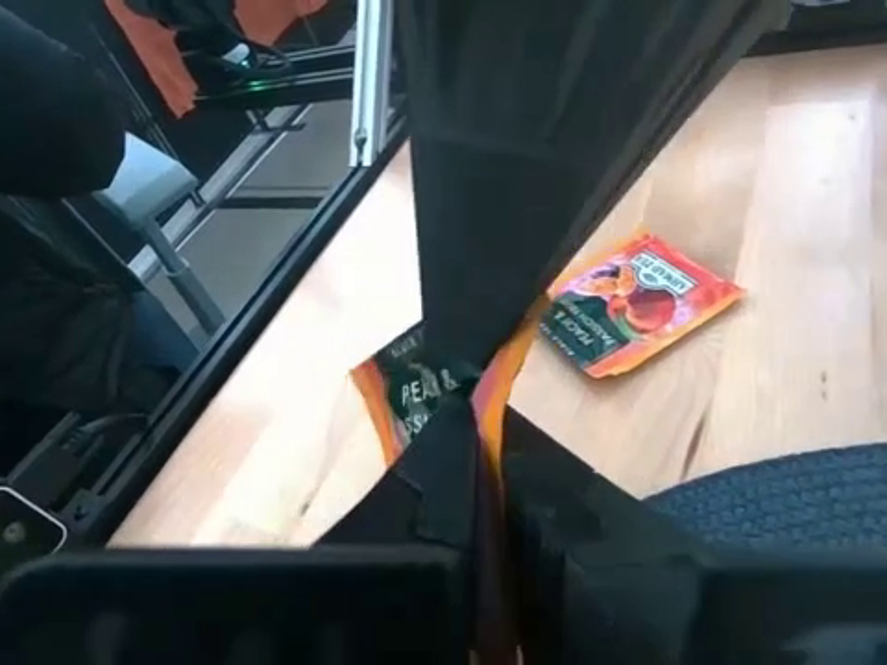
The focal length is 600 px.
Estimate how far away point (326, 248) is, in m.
0.383
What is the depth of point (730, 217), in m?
0.283
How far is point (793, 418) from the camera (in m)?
0.208
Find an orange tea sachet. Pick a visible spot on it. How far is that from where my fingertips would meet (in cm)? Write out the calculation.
Where the fingertips would meet: at (466, 433), depth ≈ 10.9 cm
Orange tea sachet: at (642, 296), depth ≈ 26.2 cm
Ahead = object depth - fingertip depth = 26.2 - 10.9 = 15.3 cm
Right of the fingertips ≈ 9.2 cm
Down from the fingertips ≈ -3.4 cm
Distance = √(ahead² + right² + down²) = √(15.3² + 9.2² + (-3.4)²) = 18.2 cm
